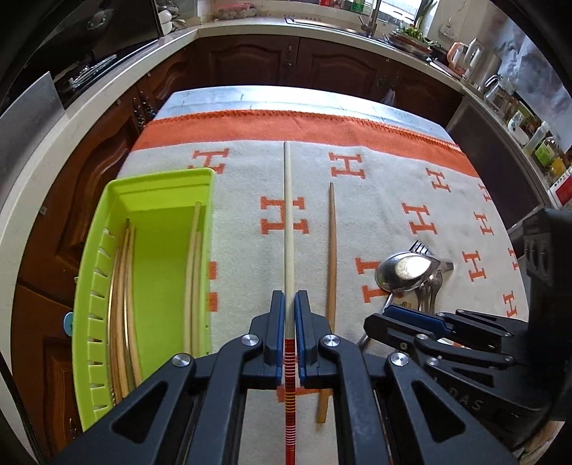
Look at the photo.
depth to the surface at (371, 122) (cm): 32.4
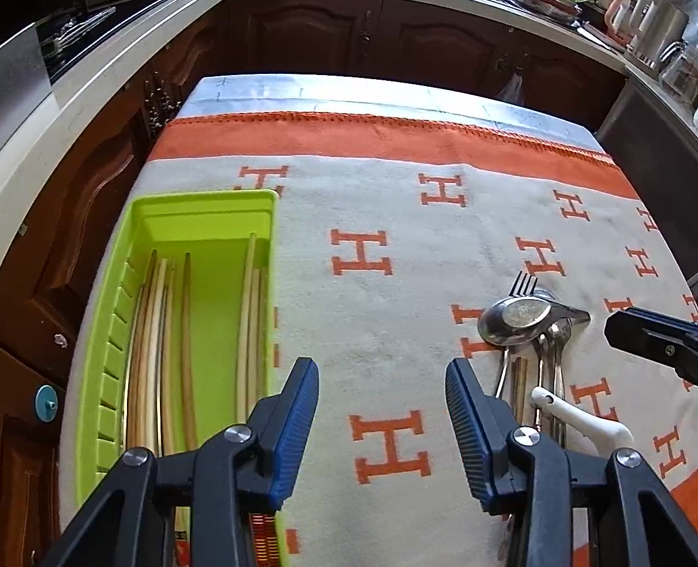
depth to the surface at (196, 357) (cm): 22.0
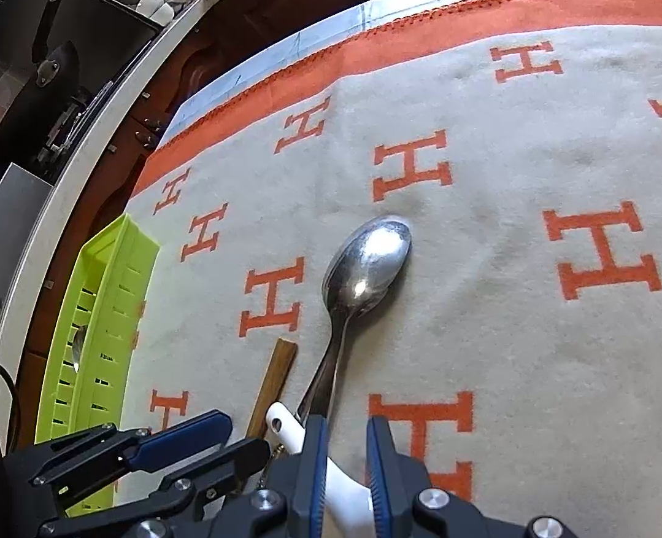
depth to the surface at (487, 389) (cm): 13.0
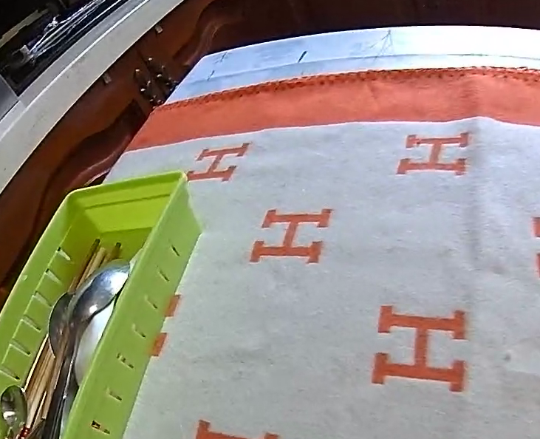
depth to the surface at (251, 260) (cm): 28.6
